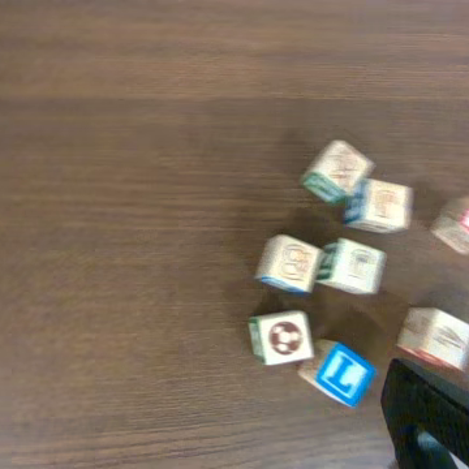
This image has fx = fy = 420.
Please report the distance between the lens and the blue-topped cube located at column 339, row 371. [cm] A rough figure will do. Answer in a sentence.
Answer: The blue-topped cube located at column 339, row 371 has a depth from the camera of 27 cm.
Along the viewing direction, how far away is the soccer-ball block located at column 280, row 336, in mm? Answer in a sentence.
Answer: The z-distance from the camera to the soccer-ball block located at column 280, row 336 is 273 mm.
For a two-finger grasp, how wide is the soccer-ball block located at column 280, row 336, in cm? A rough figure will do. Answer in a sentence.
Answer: The soccer-ball block located at column 280, row 336 has a width of 4 cm.
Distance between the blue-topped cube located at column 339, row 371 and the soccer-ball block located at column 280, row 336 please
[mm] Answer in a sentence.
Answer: The distance from the blue-topped cube located at column 339, row 371 to the soccer-ball block located at column 280, row 336 is 44 mm.
